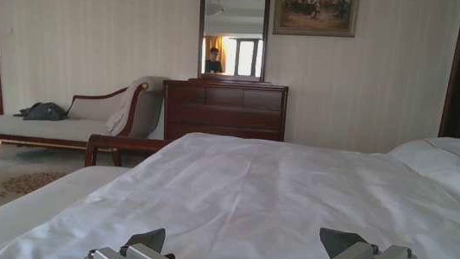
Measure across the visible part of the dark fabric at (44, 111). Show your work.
Real size ≈ 47.7 cm
Edges: (20, 111), (65, 111)
Size in the image = 65 - 20 = 45 px
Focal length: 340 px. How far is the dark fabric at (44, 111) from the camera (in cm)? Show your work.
Distance from the camera = focal length × real size / size in the image = 340 × 47.7 / 45 = 360.4 cm
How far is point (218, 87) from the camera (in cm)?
309.5
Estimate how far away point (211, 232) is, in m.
0.660
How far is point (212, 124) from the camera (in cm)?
317.0
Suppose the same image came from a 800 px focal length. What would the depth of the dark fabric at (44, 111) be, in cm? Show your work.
Distance from the camera = focal length × real size / size in the image = 800 × 47.7 / 45 = 848.0 cm
